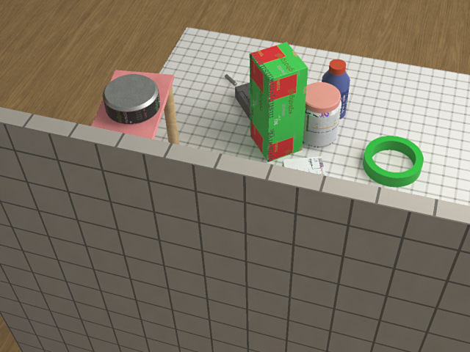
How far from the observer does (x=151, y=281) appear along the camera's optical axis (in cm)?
76.6

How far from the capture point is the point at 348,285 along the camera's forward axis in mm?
651

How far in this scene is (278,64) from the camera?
1070 millimetres

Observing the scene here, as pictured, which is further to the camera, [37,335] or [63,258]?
[37,335]

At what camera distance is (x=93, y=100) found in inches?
102.52

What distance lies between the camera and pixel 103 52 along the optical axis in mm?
2806

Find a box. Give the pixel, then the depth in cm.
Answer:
[277, 100], 109.0 cm

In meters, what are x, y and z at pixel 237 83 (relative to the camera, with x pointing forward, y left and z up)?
(1.337, -0.005, 0.185)

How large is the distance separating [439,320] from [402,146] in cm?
58.3

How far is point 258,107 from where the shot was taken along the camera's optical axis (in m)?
1.138

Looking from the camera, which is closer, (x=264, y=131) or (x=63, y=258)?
(x=63, y=258)

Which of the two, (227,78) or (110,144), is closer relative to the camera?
(110,144)

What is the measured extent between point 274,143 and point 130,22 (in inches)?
77.27

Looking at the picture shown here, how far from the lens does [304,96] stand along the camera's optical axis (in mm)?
1110

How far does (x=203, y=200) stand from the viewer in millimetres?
621

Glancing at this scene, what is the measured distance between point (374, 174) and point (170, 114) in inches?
14.40

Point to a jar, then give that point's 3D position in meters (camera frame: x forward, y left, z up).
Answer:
[321, 114], at (1.148, -0.149, 0.106)

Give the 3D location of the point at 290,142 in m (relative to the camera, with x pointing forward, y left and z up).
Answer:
(1.179, -0.098, 0.059)

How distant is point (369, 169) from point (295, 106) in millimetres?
171
